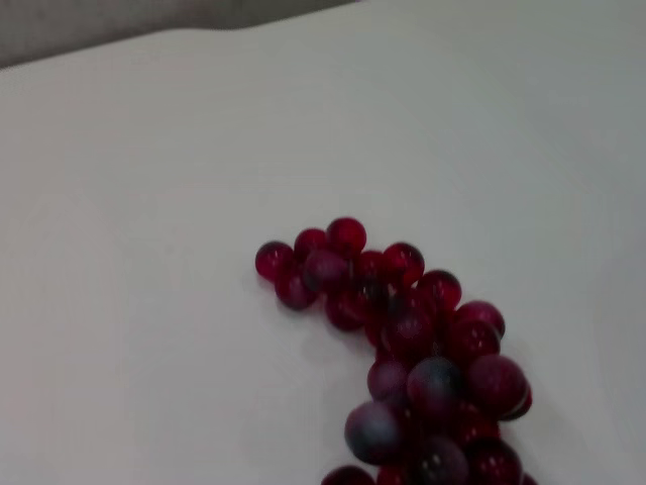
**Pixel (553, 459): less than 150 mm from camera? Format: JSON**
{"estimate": false}

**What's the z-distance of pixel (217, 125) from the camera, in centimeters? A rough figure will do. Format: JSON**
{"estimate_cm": 41}

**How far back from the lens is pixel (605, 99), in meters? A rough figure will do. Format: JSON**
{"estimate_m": 0.39}

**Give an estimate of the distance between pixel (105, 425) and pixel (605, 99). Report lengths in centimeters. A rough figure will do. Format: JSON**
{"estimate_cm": 35}

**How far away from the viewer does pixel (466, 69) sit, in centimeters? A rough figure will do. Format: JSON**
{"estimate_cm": 43}

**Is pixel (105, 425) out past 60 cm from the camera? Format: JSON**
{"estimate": false}

